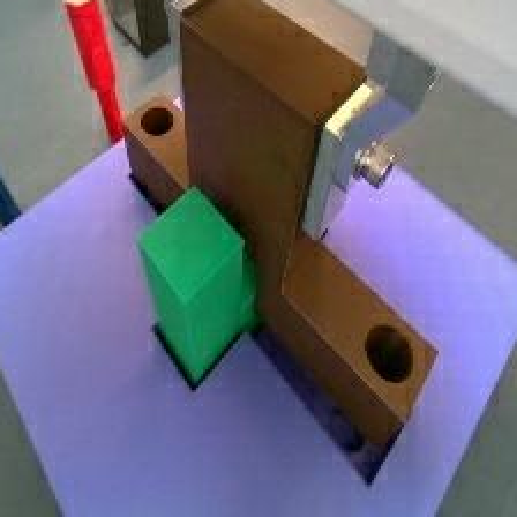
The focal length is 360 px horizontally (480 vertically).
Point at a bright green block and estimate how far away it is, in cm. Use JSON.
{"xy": [195, 278], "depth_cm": 13.1}
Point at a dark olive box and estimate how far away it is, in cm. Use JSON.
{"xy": [125, 12], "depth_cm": 39.8}
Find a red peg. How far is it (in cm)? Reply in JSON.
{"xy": [95, 54], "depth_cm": 25.8}
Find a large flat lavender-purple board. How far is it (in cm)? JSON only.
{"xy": [72, 308], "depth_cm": 18.8}
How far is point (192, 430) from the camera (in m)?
0.161
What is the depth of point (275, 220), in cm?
14.4
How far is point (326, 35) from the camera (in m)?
0.390
